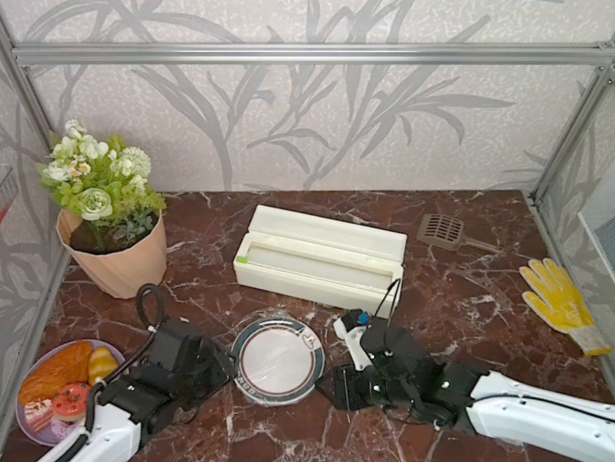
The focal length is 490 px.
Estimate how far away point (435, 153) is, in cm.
118.7
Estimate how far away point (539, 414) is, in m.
0.523
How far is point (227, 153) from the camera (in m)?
1.183
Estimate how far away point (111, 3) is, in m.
0.906
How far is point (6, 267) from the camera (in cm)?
98.6
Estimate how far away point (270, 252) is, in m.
1.042
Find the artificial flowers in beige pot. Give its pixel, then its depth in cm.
(110, 221), 92.8 cm
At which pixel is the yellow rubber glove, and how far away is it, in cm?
(554, 302), 101.7 cm
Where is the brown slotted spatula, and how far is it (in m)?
(443, 230), 1.127 m
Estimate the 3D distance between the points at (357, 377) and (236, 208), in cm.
60.4
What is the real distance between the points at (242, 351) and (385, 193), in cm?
56.5
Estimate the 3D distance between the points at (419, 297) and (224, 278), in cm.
42.8
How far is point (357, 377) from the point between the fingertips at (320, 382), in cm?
10.4
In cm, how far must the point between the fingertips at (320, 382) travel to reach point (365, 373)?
11.8
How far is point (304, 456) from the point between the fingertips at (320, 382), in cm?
13.6
